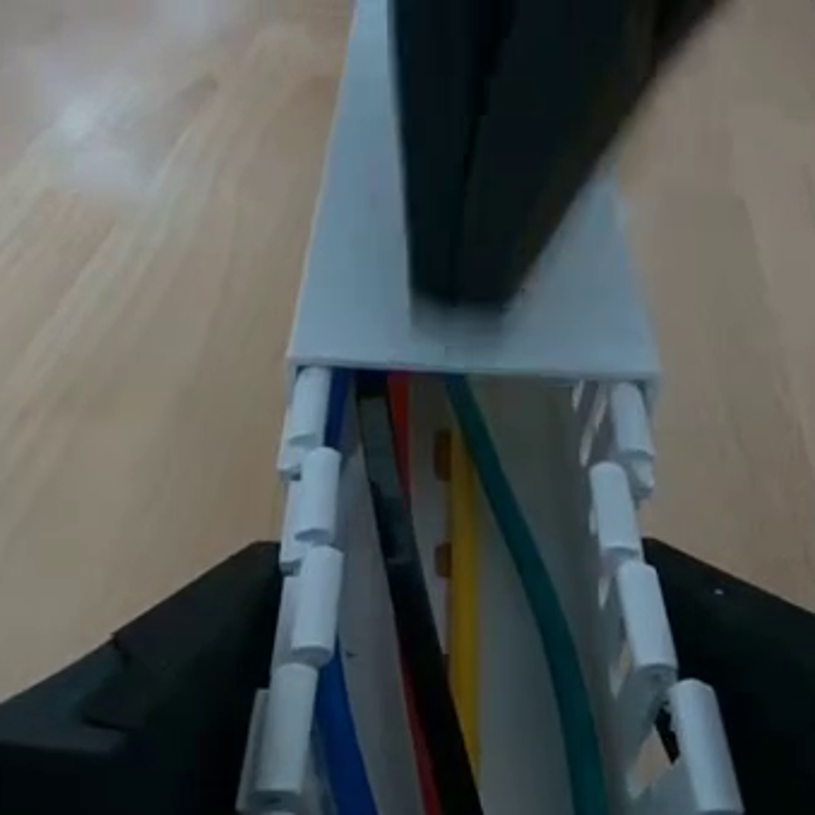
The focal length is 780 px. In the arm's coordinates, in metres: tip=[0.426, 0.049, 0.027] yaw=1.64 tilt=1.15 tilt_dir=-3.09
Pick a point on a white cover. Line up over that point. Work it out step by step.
White cover: at (474, 337)
Where the gripper would land: (452, 644)
Error right in the image ~ -0.001 m
Error up in the image ~ 0.014 m
Image right, in the arm's axes = (cos(yaw), sin(yaw)) = (cos(1.64), sin(1.64)) = (-0.069, 0.998)
Image up, in the arm's axes = (-sin(yaw), cos(yaw)) = (-0.998, -0.069)
Move = error right * image right + error up * image up = -0.001 * (-0.069, 0.998) + 0.014 * (-0.998, -0.069) = (-0.014, -0.002) m
Goal = tip + move = (0.426, 0.049) + (-0.014, -0.002) = (0.412, 0.047) m
Length of the move = sqrt((-0.014)**2 + (-0.002)**2) = 0.014 m
Lined up to begin with (within 0.02 m)? 0.014 < 0.02, so yes
